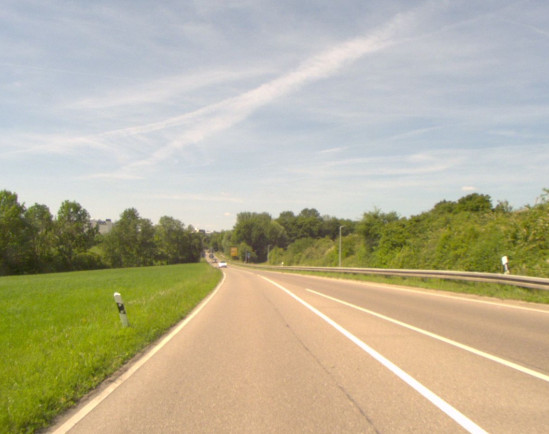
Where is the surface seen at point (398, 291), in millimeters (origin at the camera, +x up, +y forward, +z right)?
(-3371, 19542, 5488)

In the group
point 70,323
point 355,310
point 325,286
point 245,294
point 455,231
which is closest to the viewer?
point 70,323

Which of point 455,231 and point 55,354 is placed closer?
point 55,354

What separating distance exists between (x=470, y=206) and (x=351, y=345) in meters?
31.7

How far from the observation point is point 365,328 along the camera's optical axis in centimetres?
995

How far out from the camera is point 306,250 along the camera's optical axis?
6225cm

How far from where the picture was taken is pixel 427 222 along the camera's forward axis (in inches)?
1421

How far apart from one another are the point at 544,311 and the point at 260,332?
7.09 m

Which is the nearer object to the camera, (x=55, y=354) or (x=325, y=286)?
(x=55, y=354)

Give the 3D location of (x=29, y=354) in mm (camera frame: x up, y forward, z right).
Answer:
(-2644, 8007, -4709)

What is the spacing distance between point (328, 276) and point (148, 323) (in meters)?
24.3

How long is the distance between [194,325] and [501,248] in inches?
613

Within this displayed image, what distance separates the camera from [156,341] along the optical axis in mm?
8948

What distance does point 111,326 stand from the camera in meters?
10.1

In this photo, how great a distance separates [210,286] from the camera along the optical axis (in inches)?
1020

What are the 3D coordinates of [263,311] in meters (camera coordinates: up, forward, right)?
(-3.08, 13.96, -0.38)

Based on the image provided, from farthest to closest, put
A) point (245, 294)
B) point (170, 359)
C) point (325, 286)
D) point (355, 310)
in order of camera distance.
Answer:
point (325, 286), point (245, 294), point (355, 310), point (170, 359)

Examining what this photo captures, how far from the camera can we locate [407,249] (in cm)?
3076

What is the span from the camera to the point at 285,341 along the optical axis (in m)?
8.79

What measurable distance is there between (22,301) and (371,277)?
1812 centimetres

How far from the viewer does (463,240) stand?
24113 mm

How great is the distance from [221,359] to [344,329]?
143 inches
